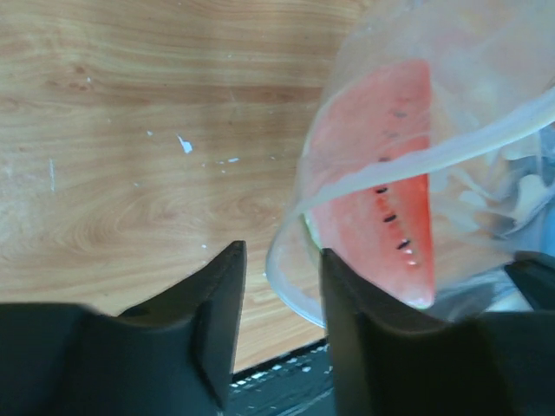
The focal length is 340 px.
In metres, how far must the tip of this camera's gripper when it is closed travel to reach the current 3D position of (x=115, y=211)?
0.16

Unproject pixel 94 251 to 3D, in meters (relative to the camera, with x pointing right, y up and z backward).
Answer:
(-0.141, -0.030, -0.251)

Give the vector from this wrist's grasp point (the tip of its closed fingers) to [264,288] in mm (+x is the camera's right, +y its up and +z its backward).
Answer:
(-18, -57, -185)

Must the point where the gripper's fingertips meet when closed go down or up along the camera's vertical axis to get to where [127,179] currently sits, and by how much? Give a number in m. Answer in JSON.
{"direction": "up", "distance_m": 0.042}

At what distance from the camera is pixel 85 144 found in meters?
0.23

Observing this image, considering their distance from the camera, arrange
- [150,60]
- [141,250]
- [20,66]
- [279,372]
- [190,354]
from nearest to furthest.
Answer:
[190,354]
[20,66]
[150,60]
[141,250]
[279,372]

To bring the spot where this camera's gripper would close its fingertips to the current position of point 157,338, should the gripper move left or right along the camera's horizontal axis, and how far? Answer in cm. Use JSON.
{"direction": "left", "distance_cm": 1.7}

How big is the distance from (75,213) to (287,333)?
23.4cm

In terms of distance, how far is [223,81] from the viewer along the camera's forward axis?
272 millimetres

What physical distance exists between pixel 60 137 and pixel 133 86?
0.06 metres

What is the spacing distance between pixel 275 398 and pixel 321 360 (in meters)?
0.07

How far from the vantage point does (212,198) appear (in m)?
0.29

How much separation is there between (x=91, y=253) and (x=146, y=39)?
0.16m

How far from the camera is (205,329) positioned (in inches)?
2.96

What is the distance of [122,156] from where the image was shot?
0.25 metres

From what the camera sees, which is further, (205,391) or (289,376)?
(289,376)

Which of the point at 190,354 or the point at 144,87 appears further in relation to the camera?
the point at 144,87

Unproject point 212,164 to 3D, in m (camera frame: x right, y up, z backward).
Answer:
(-0.059, 0.039, -0.282)

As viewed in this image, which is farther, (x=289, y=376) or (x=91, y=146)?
(x=289, y=376)

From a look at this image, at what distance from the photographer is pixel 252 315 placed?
0.33 m

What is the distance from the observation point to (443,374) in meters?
0.04

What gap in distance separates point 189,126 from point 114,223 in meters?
0.09

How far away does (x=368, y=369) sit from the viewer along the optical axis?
0.06 metres

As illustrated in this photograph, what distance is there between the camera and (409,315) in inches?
2.99

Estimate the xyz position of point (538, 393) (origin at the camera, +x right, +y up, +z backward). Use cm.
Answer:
(2.3, -1.6, -3.0)

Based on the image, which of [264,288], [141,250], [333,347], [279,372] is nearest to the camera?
[333,347]

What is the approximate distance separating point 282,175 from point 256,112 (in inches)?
2.45
